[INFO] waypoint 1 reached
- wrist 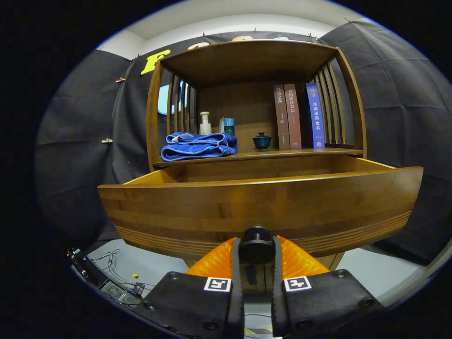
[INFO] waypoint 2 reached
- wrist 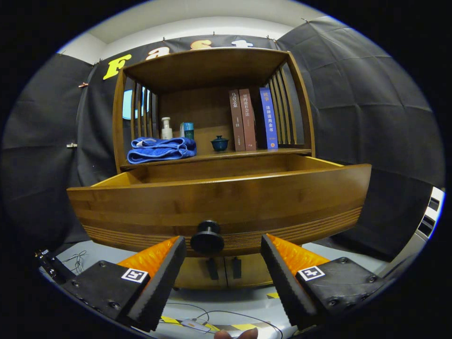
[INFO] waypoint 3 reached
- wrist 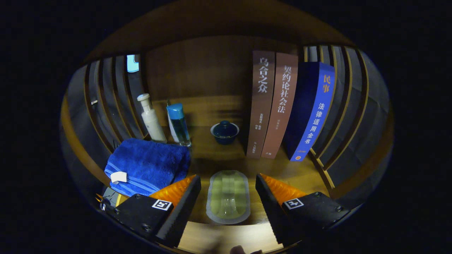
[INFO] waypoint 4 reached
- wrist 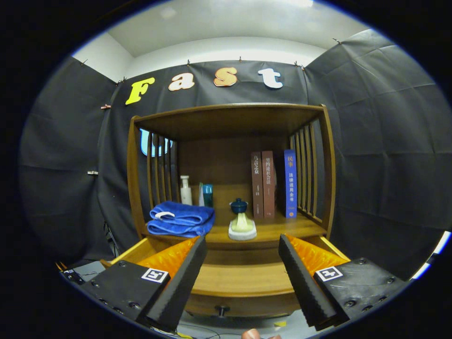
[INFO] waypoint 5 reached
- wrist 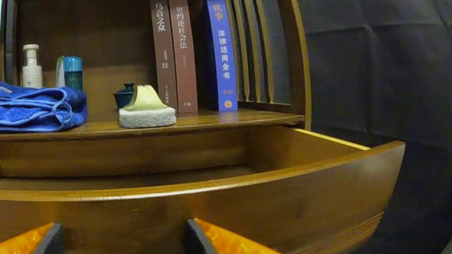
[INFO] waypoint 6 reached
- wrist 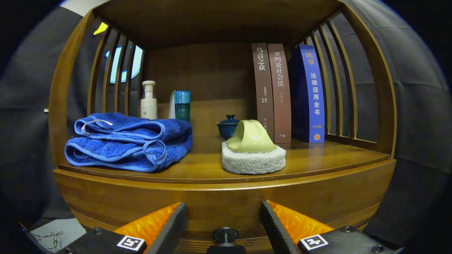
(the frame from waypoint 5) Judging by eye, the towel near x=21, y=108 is 0.252 m from the camera.
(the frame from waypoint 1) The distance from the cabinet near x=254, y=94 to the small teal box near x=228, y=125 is 0.241 m.
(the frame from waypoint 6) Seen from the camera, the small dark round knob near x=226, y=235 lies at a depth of 0.118 m.
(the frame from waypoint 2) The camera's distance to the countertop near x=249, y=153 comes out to 0.362 m.
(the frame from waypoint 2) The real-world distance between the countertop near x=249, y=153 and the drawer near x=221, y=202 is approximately 0.225 m.
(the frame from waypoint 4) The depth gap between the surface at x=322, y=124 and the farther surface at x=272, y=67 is 0.734 m.
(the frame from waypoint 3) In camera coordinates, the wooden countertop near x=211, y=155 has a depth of 0.288 m.
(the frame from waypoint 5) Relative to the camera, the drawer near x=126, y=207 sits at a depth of 0.135 m.
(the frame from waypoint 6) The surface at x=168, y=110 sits 0.481 m from the camera.
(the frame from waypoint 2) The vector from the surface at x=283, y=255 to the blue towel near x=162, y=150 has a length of 0.372 m.
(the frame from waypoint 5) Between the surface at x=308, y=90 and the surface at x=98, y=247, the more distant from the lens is the surface at x=308, y=90.
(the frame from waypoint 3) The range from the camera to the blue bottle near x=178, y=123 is 0.256 m.
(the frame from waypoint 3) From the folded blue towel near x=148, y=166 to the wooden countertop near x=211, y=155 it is 0.160 m.
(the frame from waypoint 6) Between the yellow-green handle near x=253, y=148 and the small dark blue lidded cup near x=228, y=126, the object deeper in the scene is the small dark blue lidded cup.
